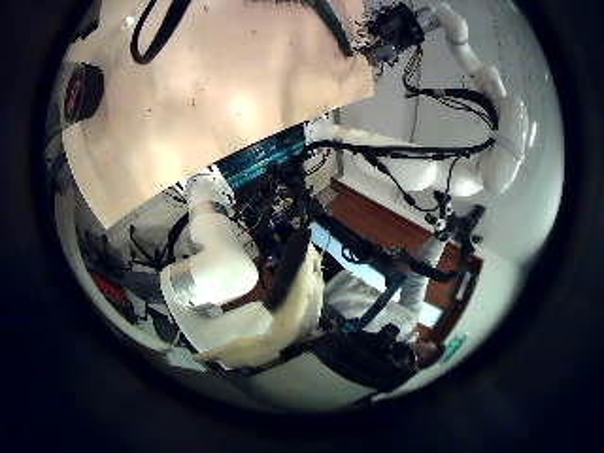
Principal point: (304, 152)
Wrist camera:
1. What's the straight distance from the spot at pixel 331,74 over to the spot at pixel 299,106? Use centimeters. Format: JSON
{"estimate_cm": 18.3}
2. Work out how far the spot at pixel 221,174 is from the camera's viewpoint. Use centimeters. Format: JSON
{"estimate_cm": 39.6}
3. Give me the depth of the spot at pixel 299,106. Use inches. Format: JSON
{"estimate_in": 17.3}
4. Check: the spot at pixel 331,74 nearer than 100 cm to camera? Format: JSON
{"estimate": true}
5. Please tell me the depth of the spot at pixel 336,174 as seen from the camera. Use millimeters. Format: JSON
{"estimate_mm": 2009}
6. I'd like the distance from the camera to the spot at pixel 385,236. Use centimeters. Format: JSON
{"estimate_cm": 117.7}
